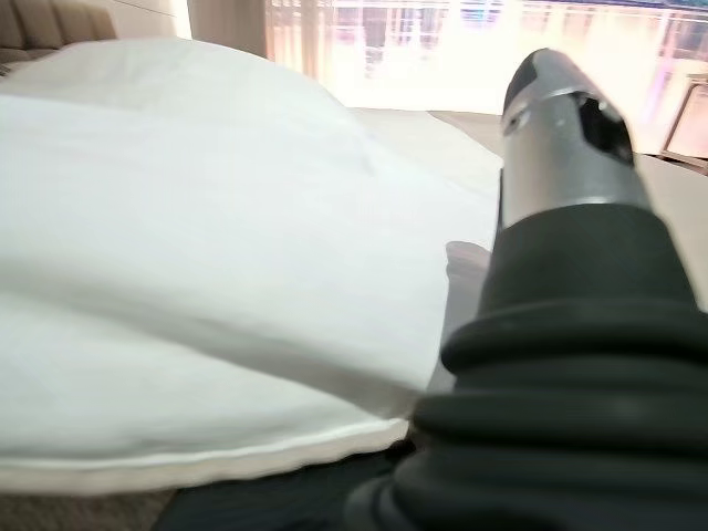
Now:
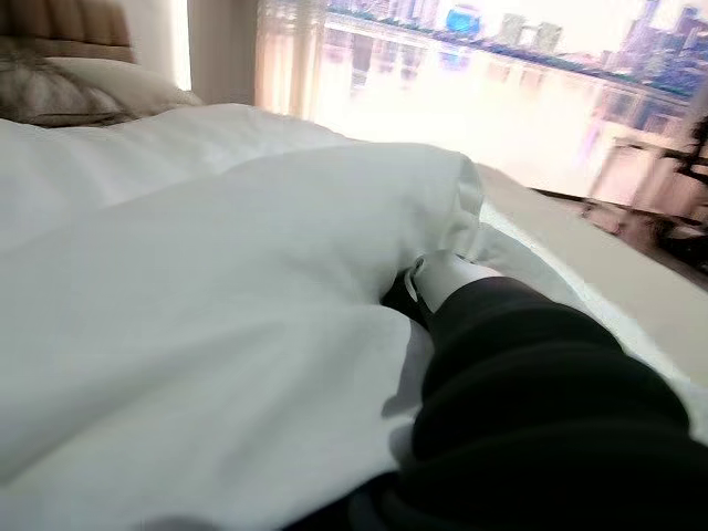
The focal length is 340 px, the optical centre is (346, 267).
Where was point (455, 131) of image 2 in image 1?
[489, 96]
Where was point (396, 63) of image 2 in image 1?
[414, 31]
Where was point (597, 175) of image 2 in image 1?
[672, 125]
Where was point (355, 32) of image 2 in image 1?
[366, 6]
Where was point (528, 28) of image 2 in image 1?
out of view
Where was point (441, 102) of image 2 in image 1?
[470, 66]
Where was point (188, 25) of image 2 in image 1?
[192, 28]
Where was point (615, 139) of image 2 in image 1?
[691, 79]
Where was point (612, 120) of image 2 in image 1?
[685, 56]
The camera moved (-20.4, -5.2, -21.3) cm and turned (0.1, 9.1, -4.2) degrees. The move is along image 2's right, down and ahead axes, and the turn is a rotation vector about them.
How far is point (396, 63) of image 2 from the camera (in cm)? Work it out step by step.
In image 1: (414, 31)
Lens distortion: small
Corrected for the turn = (414, 31) rotated by (-0.1, -9.1, 4.2) degrees = (376, 41)
Parallax in y = 41 − 63 = -22 px
Pixels from centre = 41 − 267 = -226 px
Depth = (focal length × move down − pixels from centre × move ahead) / parallax = (340 × (-5.2) − (-226) × (-21.3)) / (-22) = (-1768 − 4813.8) / (-22) = -6581.8 / (-22) = 299.2 cm
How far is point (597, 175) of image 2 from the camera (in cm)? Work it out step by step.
In image 1: (672, 125)
Lens distortion: small
Corrected for the turn = (672, 125) rotated by (-0.1, -9.1, 4.2) degrees = (589, 163)
Parallax in y = 163 − 175 = -12 px
Pixels from centre = 163 − 267 = -104 px
Depth = (focal length × move down − pixels from centre × move ahead) / parallax = (340 × (-5.2) − (-104) × (-21.3)) / (-12) = (-1768 − 2215.2) / (-12) = -3983.2 / (-12) = 331.9 cm
